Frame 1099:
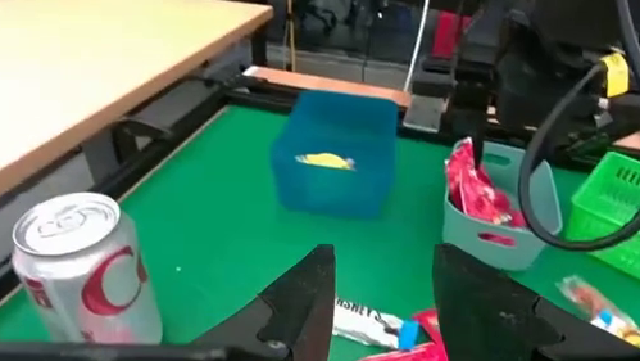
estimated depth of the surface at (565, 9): 0.22 meters
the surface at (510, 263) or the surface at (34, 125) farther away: the surface at (34, 125)
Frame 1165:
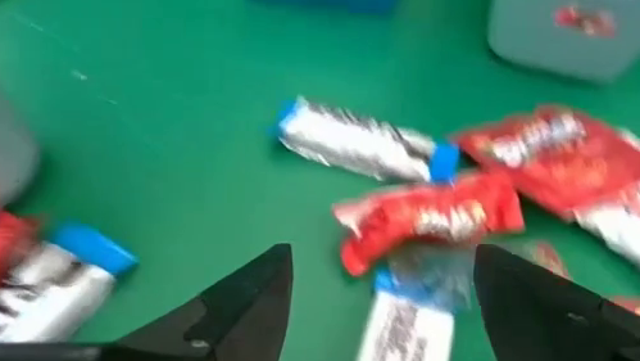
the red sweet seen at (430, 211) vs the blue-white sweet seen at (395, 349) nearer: the blue-white sweet
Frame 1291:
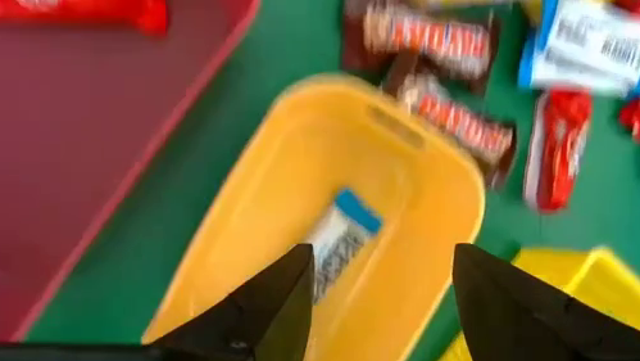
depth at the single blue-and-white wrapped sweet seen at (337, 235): 0.22 meters
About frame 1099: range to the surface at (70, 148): 0.54 meters
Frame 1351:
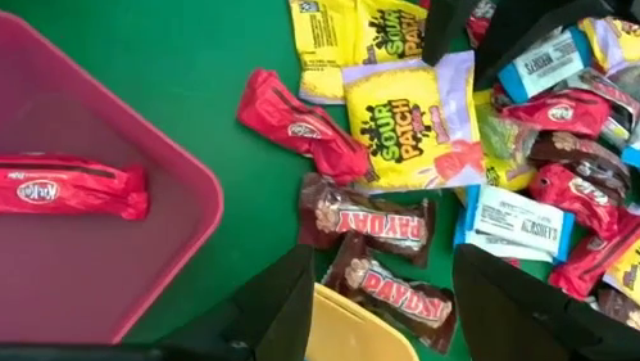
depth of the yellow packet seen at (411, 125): 0.25 meters
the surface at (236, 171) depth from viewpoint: 0.25 meters
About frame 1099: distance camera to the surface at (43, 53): 0.75 meters
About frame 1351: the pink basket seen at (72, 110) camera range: 0.23 meters
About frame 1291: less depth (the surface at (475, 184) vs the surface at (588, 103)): the surface at (475, 184)
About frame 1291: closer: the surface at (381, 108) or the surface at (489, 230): the surface at (381, 108)
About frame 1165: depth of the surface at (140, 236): 0.18 meters
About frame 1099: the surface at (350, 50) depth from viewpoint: 3.33 meters
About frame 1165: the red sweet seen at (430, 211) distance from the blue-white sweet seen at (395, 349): 0.06 meters
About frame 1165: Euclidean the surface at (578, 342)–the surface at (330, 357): 0.10 meters
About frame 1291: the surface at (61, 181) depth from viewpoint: 0.20 meters
